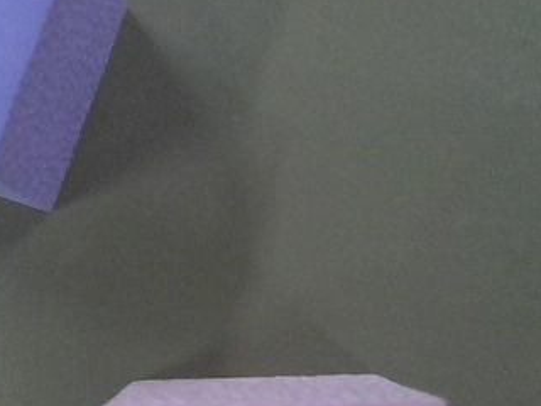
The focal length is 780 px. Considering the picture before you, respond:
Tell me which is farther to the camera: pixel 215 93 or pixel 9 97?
pixel 215 93

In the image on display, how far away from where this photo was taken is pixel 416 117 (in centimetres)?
21.2

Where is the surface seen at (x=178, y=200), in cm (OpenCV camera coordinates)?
(-2.4, -0.1, 20.5)

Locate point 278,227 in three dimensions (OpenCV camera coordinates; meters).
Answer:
(0.002, 0.006, 0.206)

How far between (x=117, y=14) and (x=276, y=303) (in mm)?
86

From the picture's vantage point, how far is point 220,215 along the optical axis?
0.673 ft

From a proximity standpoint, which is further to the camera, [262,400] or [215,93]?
[215,93]

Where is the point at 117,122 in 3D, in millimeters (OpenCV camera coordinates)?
(-41, -21, 207)

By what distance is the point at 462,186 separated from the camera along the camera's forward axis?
21.0cm

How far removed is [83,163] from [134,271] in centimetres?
3.2

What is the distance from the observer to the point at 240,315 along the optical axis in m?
0.202

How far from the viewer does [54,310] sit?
199mm

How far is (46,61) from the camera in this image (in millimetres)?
154

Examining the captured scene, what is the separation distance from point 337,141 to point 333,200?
0.62 inches

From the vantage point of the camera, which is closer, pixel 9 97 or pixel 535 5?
pixel 9 97

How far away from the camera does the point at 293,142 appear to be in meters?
0.209

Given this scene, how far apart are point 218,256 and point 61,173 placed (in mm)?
46

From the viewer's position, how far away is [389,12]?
0.707ft

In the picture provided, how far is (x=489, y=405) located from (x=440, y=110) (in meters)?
0.075

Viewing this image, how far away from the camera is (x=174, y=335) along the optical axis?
200 mm
